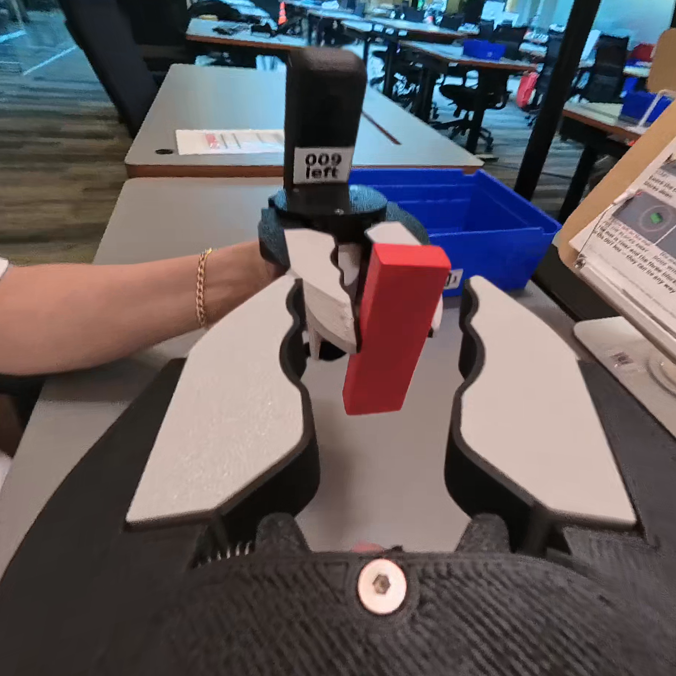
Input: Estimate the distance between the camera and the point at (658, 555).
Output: approx. 55 millimetres
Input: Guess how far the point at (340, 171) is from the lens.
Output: approx. 270 millimetres
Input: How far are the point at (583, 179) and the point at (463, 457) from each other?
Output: approx. 2789 millimetres
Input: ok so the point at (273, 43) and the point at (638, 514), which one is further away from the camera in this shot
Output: the point at (273, 43)
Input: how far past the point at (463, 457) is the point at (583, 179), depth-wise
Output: approx. 2151 millimetres
